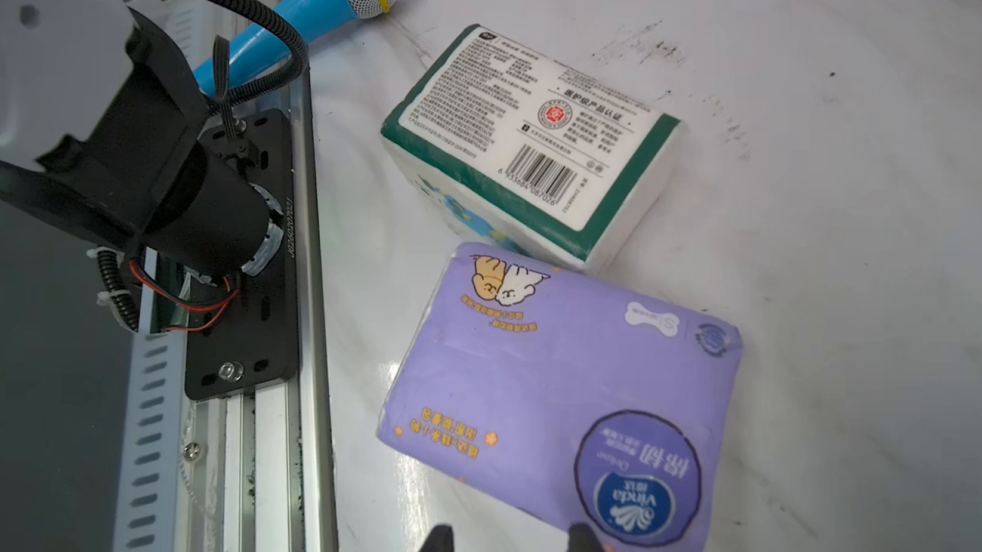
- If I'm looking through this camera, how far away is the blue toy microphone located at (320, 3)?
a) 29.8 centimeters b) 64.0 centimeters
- a) 29.8 centimeters
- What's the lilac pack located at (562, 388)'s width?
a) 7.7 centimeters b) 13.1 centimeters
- b) 13.1 centimeters
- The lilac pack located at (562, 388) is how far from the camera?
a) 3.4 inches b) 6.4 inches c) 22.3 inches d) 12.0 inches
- b) 6.4 inches
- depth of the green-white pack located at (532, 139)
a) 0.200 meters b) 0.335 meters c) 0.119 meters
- a) 0.200 meters
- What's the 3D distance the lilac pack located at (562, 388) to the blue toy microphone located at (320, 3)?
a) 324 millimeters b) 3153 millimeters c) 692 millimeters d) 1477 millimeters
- a) 324 millimeters
